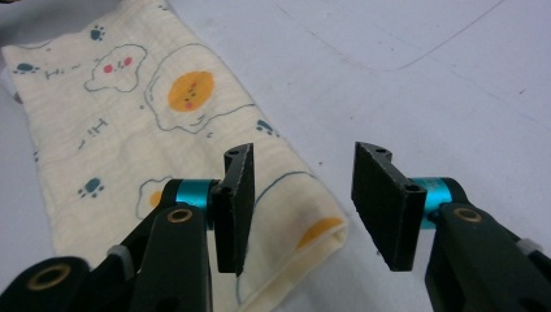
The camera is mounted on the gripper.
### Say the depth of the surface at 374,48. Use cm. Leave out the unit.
19.3

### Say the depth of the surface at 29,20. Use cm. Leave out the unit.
32.0

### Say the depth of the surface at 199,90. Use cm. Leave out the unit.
20.1

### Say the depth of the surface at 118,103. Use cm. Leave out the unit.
21.9

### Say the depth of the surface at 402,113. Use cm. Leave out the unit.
16.4

